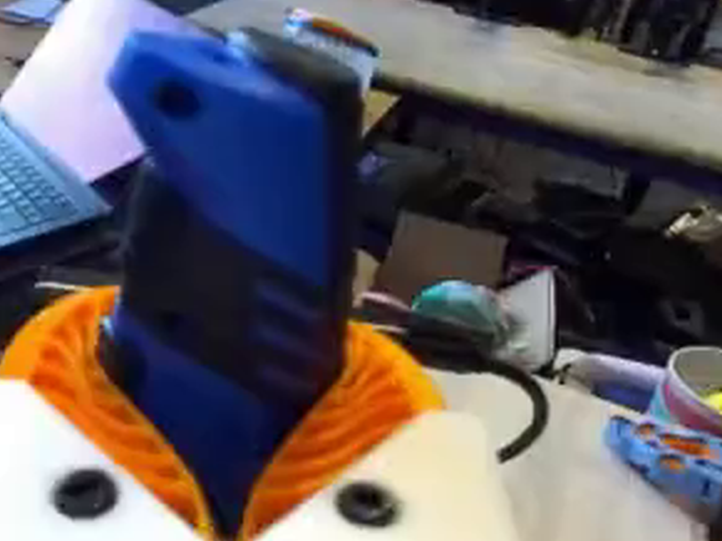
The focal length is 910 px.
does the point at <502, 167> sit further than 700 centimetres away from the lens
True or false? false
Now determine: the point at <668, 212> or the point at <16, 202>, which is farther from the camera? the point at <668, 212>
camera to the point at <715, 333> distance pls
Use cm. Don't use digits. two hundred forty-three centimetres
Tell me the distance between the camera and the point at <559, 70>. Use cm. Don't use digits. two hundred twenty-nine centimetres
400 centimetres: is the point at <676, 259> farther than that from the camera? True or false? false
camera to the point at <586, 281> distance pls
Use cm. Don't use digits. two hundred fifty-one centimetres
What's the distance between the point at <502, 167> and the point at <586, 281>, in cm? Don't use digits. seventy-one centimetres
